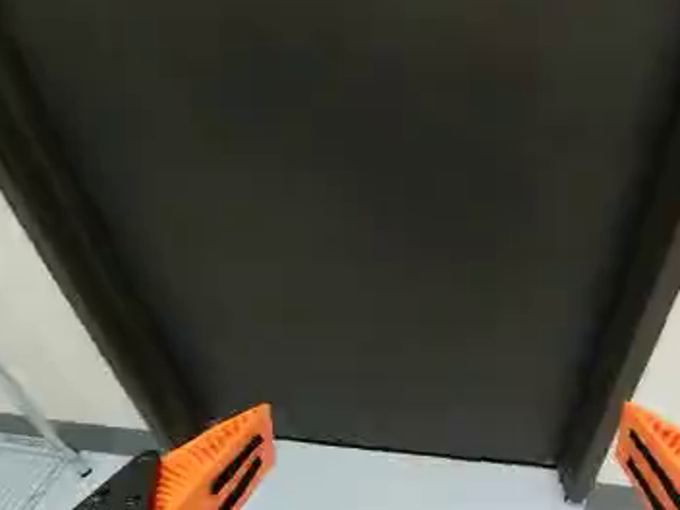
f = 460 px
Prompt: Does the door at (342, 159) lie farther from the camera than the spot at (221, 393)? True or false?
Response: false

Prompt: Estimate the camera's range to the spot at (669, 507). Use millimeters. No need to be exact. Number only.
Response: 117

Prompt: distance the spot at (165, 304) and the door at (342, 159)
Use millimeters. No need to be exact. Number only.
Response: 493

